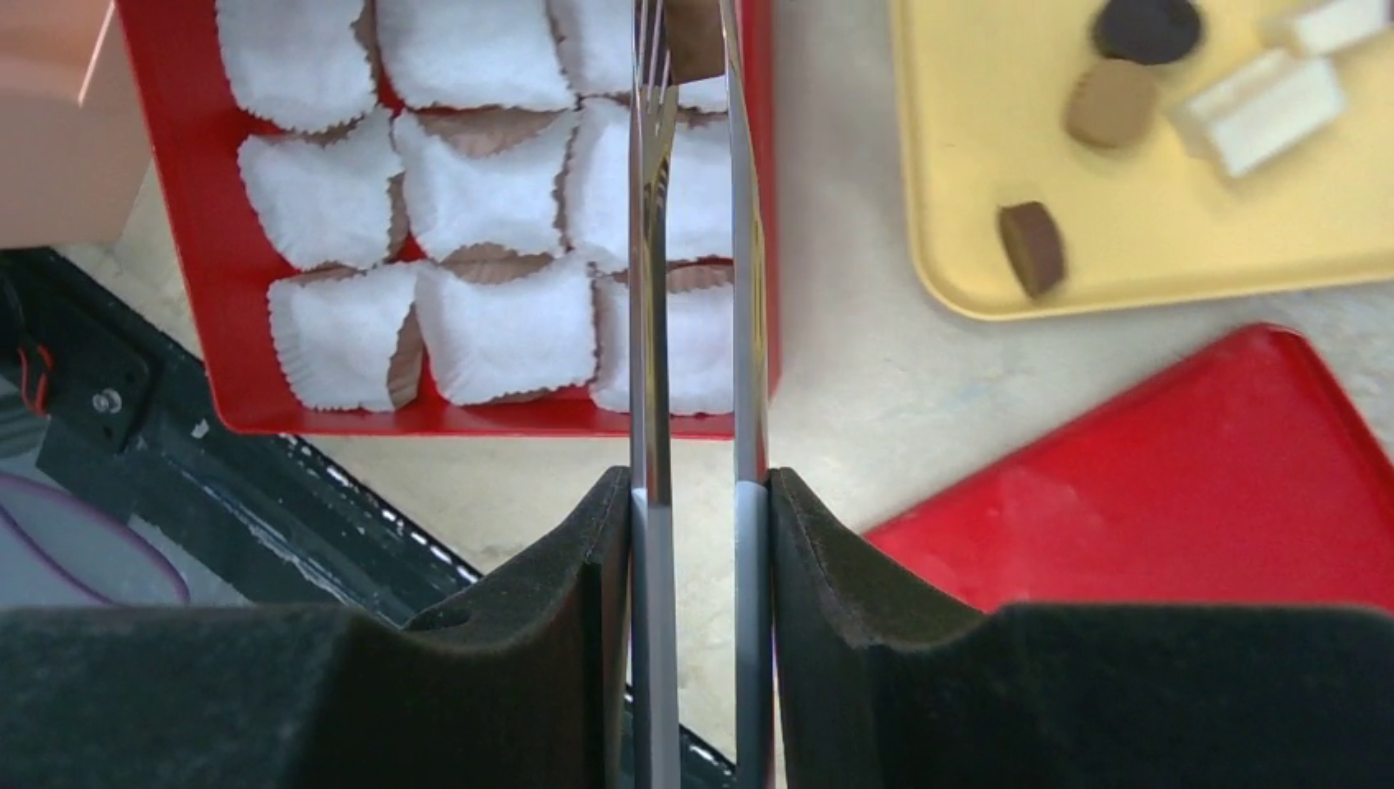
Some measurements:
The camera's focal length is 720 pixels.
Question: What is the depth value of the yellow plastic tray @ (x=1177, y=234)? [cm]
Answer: Roughly 27 cm.

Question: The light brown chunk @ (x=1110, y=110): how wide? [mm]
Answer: Roughly 28 mm.

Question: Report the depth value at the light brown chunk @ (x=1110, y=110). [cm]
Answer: Roughly 25 cm.

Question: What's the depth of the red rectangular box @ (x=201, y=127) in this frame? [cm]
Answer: Roughly 30 cm.

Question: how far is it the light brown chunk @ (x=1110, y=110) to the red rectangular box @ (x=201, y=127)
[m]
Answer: Roughly 0.37 m.

